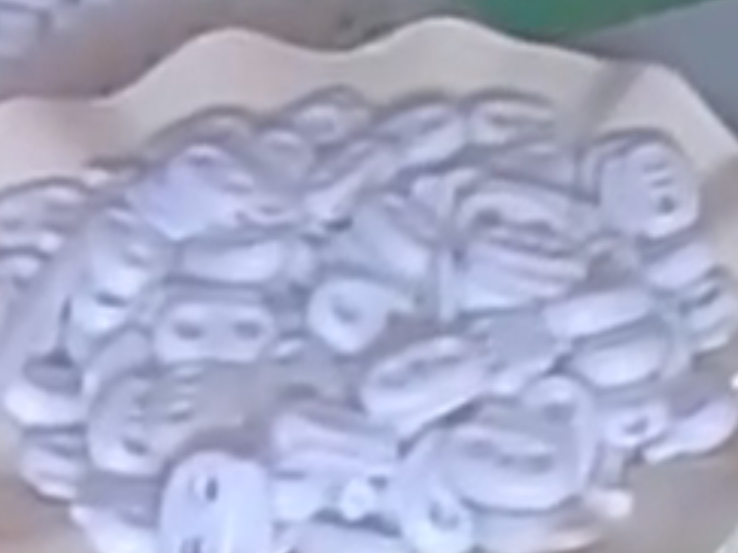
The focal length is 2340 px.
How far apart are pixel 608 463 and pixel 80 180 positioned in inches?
5.10

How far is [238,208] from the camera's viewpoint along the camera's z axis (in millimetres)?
438

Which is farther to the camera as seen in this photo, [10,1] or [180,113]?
[10,1]

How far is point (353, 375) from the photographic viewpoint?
0.398m

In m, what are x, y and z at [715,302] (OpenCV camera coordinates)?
(0.063, 0.005, 0.426)

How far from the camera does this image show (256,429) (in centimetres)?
38.8

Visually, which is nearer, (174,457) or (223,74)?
(174,457)

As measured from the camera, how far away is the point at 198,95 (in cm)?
48.3

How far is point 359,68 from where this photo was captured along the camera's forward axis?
1.626 feet

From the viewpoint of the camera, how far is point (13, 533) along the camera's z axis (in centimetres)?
38.8

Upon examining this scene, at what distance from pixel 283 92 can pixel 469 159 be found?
0.164 feet

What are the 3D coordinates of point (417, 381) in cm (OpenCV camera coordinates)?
(0.8, 1.7, 39.4)

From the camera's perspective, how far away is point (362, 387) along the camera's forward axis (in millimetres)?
393

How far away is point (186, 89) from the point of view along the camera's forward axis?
0.484m

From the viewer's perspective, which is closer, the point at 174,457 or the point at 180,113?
the point at 174,457

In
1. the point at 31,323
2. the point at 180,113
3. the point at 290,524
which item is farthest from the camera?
the point at 180,113

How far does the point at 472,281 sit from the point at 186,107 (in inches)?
3.63

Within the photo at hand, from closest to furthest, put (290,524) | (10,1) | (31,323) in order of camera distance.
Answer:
(290,524)
(31,323)
(10,1)

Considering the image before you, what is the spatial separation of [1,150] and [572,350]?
0.132m

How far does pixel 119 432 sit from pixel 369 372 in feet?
0.140

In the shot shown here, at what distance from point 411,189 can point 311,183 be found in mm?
20

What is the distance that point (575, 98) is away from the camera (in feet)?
1.555

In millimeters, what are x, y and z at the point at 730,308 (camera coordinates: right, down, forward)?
(66, 6, 426)
